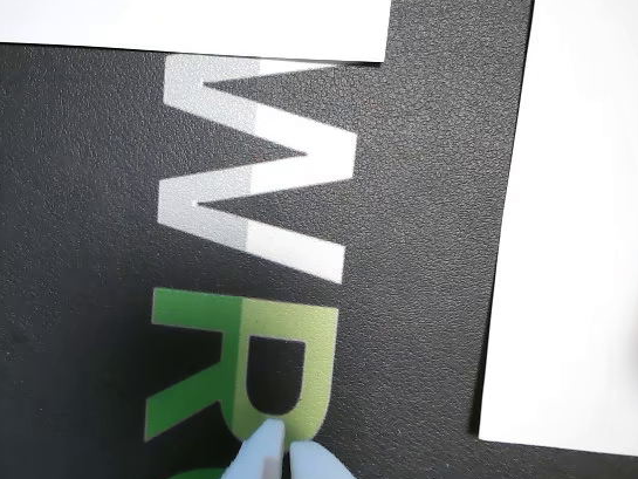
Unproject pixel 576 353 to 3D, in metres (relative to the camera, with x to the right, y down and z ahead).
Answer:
(0.066, 0.029, 0.110)

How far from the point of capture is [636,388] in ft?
0.36

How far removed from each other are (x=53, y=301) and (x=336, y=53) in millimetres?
96

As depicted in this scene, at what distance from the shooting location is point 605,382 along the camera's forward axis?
0.11 meters

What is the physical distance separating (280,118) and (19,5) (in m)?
0.07

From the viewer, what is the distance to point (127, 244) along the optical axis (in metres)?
0.10

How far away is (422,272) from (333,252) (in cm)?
2.3

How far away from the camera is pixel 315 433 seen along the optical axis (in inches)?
4.23

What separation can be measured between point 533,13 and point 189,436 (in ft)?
0.45

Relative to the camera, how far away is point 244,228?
103 mm

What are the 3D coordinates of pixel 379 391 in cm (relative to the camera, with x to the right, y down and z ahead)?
(1.6, 4.0, 10.8)

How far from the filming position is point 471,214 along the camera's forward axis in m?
0.11

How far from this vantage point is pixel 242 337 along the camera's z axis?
10.5cm

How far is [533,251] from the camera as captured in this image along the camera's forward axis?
0.11 metres

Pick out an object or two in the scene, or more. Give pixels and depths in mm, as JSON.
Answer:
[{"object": "black mat", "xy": [57, 184], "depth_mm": 99}]
